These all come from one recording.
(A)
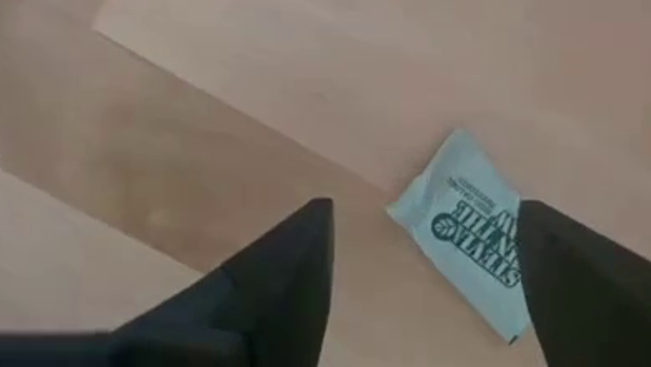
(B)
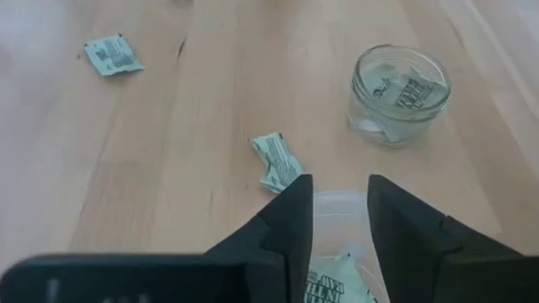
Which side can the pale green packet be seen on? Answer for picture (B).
left
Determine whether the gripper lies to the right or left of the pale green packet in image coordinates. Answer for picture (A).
left
